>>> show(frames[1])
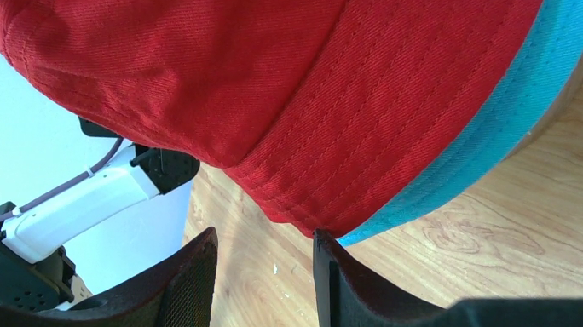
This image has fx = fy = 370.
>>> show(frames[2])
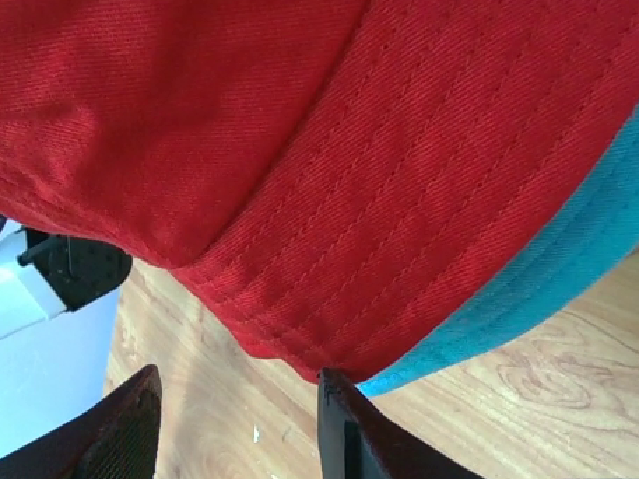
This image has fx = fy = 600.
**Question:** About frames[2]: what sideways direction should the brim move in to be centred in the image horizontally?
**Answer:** left

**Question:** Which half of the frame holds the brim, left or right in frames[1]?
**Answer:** right

